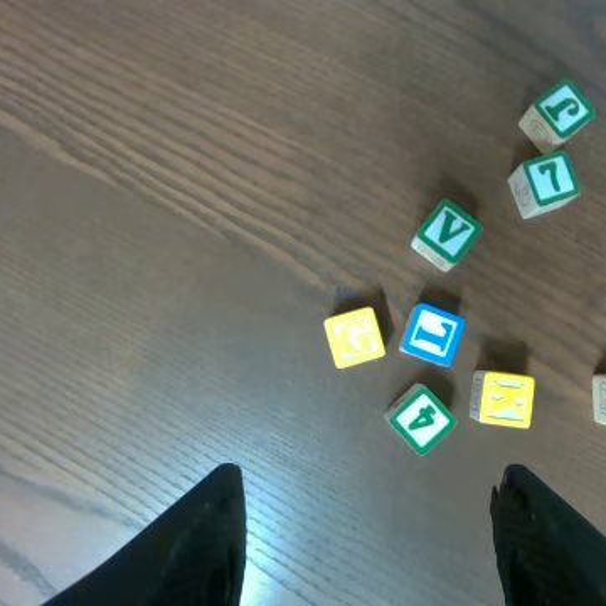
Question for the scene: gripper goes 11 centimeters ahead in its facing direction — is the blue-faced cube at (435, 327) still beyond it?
Yes

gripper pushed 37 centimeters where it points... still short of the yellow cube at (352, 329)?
No

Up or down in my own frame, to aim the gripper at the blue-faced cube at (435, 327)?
down

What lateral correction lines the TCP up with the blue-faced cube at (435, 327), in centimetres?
right 4.1

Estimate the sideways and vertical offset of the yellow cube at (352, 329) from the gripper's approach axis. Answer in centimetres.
left 0.8 / down 8.3

